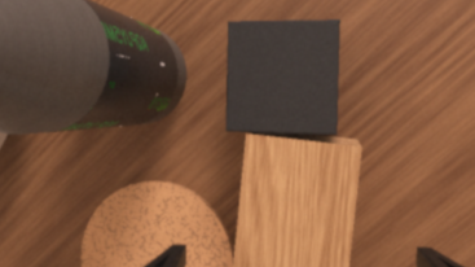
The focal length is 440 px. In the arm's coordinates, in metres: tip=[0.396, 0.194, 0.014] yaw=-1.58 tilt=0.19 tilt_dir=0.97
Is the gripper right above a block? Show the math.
Block: pixel (294, 239)
Where the gripper would land: (313, 202)
Error right in the image ≈ -0.008 m
Error up in the image ≈ -0.016 m
Image right, in the arm's axes = (cos(yaw), sin(yaw)) = (cos(-1.58), sin(-1.58)) = (-0.009, -1.000)
Image up, in the arm's axes = (-sin(yaw), cos(yaw)) = (1.000, -0.009)
Move = error right * image right + error up * image up = -0.008 * (-0.009, -1.000) + (-0.016) * (1.000, -0.009) = (-0.016, 0.008) m
Goal = tip + move = (0.396, 0.194) + (-0.016, 0.008) = (0.380, 0.202) m
Distance to move = sqrt((-0.016)^2 + 0.008^2) = 0.018 m
Lined up (within 0.02 m)? 0.018 < 0.02, so yes
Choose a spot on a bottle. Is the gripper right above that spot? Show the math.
Bottle: pixel (16, 53)
Where the gripper would land: (313, 202)
Error right in the image ≈ -0.088 m
Error up in the image ≈ 0.058 m
Image right, in the arm's axes = (cos(yaw), sin(yaw)) = (cos(-1.58), sin(-1.58)) = (-0.009, -1.000)
Image up, in the arm's axes = (-sin(yaw), cos(yaw)) = (1.000, -0.009)
Move = error right * image right + error up * image up = -0.088 * (-0.009, -1.000) + 0.058 * (1.000, -0.009) = (0.059, 0.087) m
Goal = tip + move = (0.396, 0.194) + (0.059, 0.087) = (0.455, 0.281) m
Distance to move = sqrt(0.059^2 + 0.087^2) = 0.105 m
Lined up (within 0.02 m)? 0.105 >= 0.02, so no
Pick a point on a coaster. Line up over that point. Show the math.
Coaster: pixel (146, 233)
Where the gripper would land: (313, 202)
Error right in the image ≈ -0.099 m
Error up in the image ≈ -0.032 m
Image right, in the arm's axes = (cos(yaw), sin(yaw)) = (cos(-1.58), sin(-1.58)) = (-0.009, -1.000)
Image up, in the arm's axes = (-sin(yaw), cos(yaw)) = (1.000, -0.009)
Move = error right * image right + error up * image up = -0.099 * (-0.009, -1.000) + (-0.032) * (1.000, -0.009) = (-0.031, 0.099) m
Goal = tip + move = (0.396, 0.194) + (-0.031, 0.099) = (0.365, 0.293) m
Distance to move = sqrt((-0.031)^2 + 0.099^2) = 0.104 m
Lined up already (within 0.02 m)? 0.104 >= 0.02, so no
